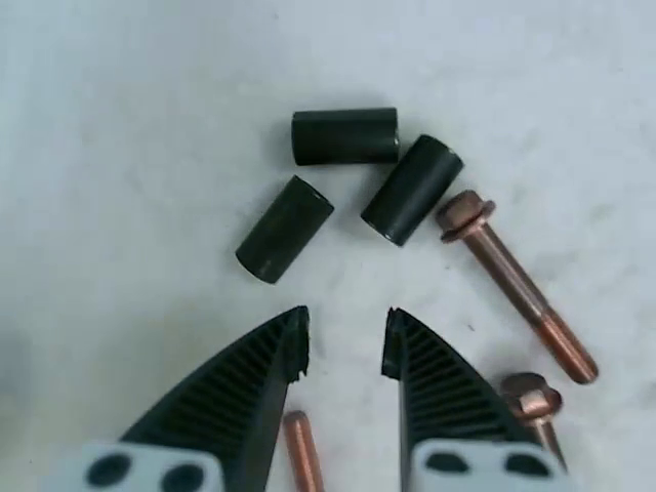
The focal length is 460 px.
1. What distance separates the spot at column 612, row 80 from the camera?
~164 mm
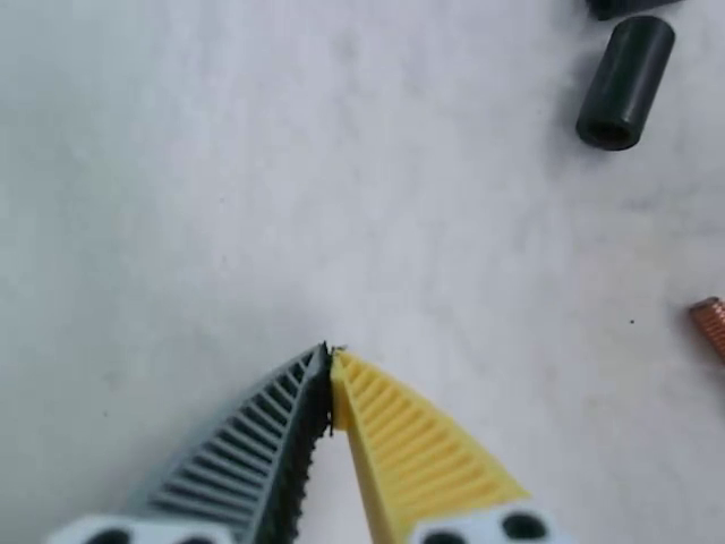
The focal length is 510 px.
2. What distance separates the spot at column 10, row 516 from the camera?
~145 mm
